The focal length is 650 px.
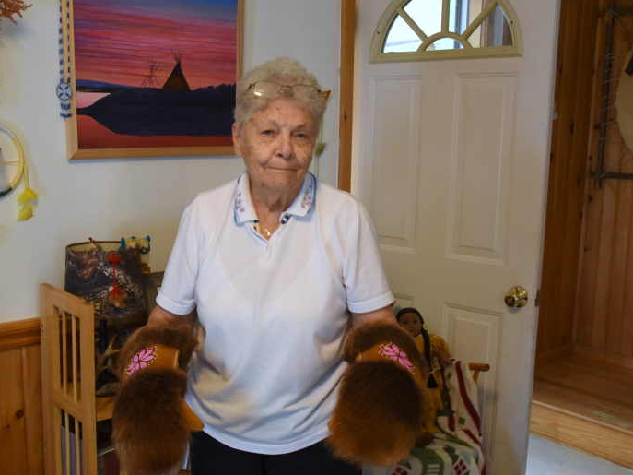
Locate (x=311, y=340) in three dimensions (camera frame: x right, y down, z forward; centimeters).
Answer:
(-1, 21, 130)

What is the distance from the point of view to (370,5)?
2500 mm

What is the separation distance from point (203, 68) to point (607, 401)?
269 cm

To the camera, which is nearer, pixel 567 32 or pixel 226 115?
pixel 226 115

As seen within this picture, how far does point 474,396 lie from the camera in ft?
7.46

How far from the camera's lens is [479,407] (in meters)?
2.35

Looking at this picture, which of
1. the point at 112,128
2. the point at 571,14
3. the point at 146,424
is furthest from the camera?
the point at 571,14

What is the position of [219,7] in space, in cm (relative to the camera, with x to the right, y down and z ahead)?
(-32, -76, 217)

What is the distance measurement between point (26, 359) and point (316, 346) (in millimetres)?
1023

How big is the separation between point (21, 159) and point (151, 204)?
1.42 feet

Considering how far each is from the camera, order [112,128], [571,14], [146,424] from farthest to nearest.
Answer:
[571,14], [112,128], [146,424]

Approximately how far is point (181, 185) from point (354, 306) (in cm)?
100

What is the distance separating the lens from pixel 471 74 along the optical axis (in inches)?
88.4

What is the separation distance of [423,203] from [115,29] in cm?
121

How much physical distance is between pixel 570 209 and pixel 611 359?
928 mm

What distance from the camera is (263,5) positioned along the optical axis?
7.58ft

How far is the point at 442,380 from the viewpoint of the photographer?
7.54 ft

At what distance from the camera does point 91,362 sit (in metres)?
1.59

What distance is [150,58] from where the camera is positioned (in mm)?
2028

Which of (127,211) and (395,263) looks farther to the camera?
(395,263)

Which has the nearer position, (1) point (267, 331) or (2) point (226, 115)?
(1) point (267, 331)

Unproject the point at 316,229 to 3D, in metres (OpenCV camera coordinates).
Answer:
(0.00, -0.02, 1.36)

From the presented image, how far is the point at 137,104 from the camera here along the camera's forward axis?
202 centimetres
